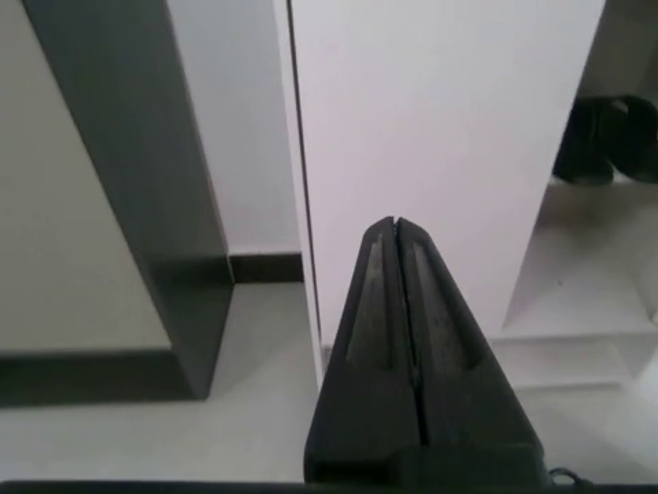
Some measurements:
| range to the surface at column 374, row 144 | 38.2 centimetres |
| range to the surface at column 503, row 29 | 32.1 centimetres |
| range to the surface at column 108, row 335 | 54.9 centimetres |
